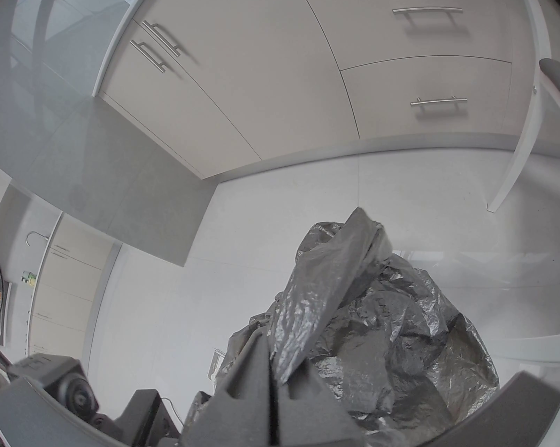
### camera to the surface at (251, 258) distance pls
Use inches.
~25.1 inches

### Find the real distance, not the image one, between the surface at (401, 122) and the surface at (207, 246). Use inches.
~34.3 inches

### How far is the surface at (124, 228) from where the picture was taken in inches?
~22.8 inches

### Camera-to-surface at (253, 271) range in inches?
~23.8 inches

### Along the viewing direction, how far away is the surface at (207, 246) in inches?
~31.3 inches

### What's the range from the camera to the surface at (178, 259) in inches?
~31.2 inches

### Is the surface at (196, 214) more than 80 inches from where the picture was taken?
no

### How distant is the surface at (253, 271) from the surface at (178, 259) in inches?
~17.6 inches

